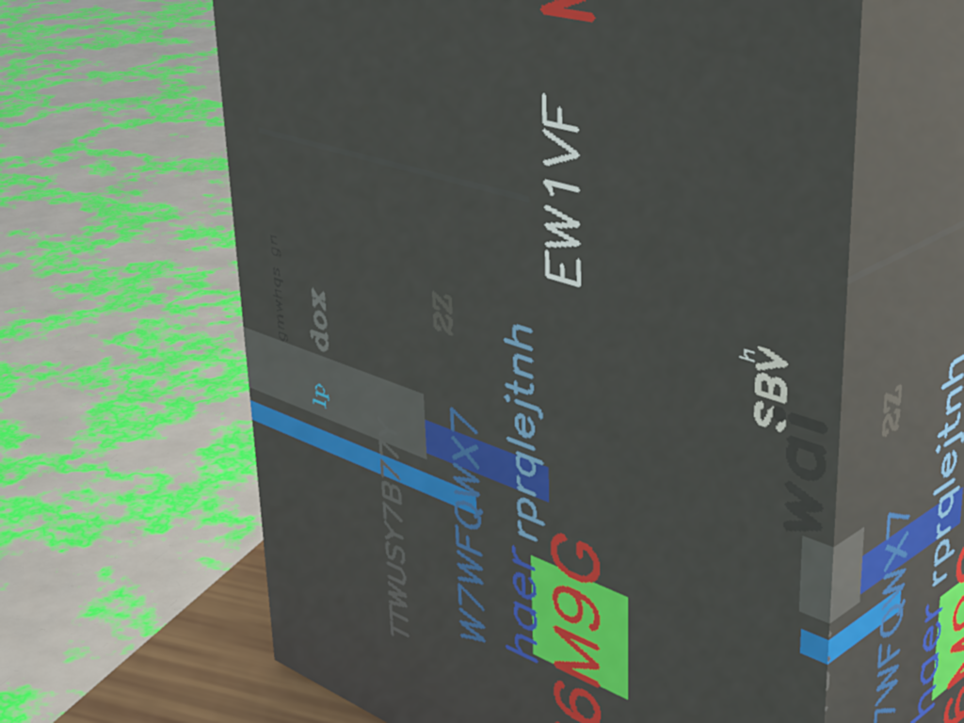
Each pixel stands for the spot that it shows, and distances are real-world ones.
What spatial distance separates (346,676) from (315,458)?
0.059 meters

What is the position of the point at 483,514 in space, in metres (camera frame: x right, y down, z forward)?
(0.000, 0.033, 0.377)

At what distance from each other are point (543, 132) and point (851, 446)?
0.083 m

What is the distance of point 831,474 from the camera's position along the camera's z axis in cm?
30.6

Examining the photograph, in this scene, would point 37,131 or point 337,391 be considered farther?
point 37,131

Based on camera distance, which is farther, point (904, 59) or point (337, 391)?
point (337, 391)

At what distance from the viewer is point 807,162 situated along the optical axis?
28.9cm

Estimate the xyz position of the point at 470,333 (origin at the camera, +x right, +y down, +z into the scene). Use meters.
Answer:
(-0.002, -0.006, 0.362)

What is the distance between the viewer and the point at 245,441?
2.007 m

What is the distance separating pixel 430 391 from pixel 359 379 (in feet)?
0.077

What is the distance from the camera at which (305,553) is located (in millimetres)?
430

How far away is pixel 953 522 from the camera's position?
34.4 cm

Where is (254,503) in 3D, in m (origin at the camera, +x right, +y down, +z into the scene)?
(-0.244, 0.152, 1.864)

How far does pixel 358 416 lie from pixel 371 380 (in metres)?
0.012

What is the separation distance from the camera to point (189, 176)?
2988 mm

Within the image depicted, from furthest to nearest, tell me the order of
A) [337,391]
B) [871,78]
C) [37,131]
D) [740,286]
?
[37,131], [337,391], [740,286], [871,78]

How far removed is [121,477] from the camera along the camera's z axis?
6.334 ft

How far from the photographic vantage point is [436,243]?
360mm

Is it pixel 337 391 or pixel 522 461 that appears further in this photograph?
pixel 337 391

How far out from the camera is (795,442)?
309mm

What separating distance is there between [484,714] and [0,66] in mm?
3639

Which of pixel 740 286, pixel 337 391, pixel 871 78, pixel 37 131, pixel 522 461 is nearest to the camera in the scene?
pixel 871 78

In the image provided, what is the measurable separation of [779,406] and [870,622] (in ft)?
0.165
